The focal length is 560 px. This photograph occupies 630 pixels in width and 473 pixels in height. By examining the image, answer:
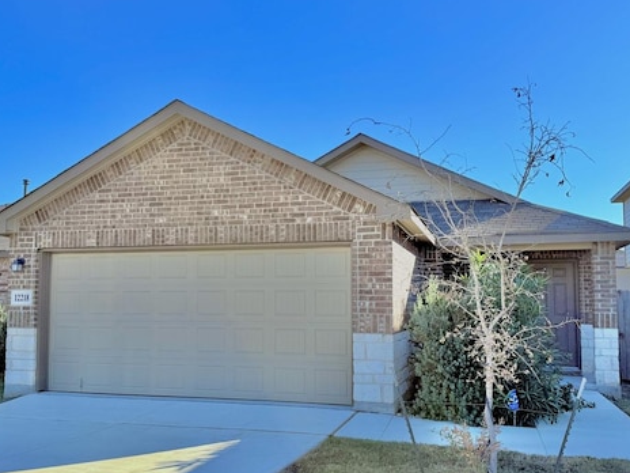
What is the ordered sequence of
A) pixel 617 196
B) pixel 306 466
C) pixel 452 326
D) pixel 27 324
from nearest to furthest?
pixel 306 466, pixel 452 326, pixel 27 324, pixel 617 196

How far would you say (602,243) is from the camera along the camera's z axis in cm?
1046

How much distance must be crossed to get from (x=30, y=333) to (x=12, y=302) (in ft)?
2.12

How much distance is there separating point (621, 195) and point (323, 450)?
1873cm

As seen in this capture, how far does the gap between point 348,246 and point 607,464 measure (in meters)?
4.39

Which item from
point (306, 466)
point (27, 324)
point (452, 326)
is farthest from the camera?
point (27, 324)

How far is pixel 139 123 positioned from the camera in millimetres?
9150

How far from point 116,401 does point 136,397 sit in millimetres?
387

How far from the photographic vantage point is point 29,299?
9.43 meters

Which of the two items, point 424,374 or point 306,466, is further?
point 424,374

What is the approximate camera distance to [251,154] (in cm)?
890

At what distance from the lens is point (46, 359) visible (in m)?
9.56

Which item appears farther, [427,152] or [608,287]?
[608,287]

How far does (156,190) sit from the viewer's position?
925 centimetres

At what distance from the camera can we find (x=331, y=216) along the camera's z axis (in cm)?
847

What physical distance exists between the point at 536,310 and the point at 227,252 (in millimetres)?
4817

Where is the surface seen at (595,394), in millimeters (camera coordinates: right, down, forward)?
(4953, 2798, 9853)

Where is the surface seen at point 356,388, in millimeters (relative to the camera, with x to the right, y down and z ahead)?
(607, 2226, 8144)

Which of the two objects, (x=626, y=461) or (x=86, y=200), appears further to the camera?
(x=86, y=200)

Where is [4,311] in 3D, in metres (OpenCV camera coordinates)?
(-7.09, 1.72, 12.61)

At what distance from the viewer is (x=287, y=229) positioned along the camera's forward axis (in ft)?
28.3

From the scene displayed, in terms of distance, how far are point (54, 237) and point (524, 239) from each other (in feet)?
28.0

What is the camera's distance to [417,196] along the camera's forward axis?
13.9 meters
